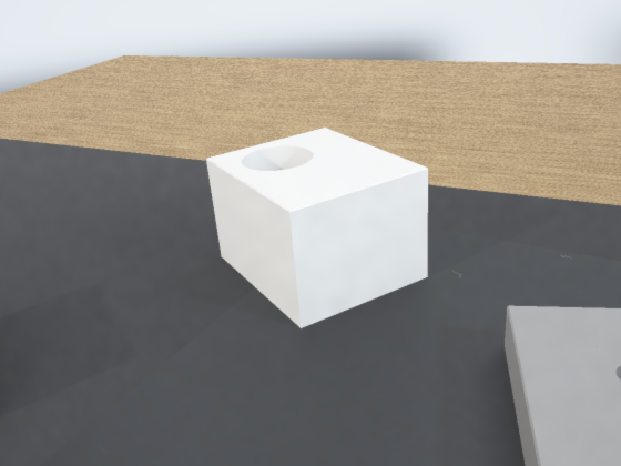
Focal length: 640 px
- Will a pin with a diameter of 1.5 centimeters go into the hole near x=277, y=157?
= Yes
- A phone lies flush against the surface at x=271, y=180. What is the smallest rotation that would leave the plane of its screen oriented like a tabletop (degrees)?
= 0
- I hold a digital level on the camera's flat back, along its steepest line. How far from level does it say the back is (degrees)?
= 64
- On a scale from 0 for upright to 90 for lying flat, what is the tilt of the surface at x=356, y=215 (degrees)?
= 0
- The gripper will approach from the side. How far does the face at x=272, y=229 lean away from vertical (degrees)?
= 0
